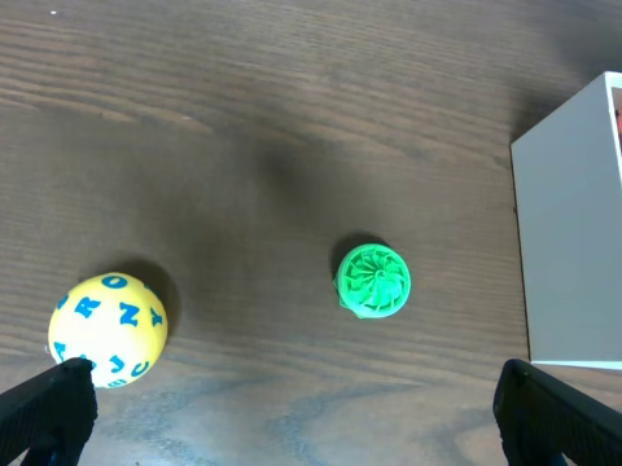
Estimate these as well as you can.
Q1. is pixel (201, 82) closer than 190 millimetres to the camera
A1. No

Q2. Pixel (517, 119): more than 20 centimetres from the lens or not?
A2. Yes

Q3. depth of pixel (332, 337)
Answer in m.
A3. 0.305

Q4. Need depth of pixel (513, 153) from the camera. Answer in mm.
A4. 376

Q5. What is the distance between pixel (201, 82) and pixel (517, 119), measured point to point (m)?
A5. 0.286

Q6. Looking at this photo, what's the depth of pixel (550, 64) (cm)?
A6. 42.3

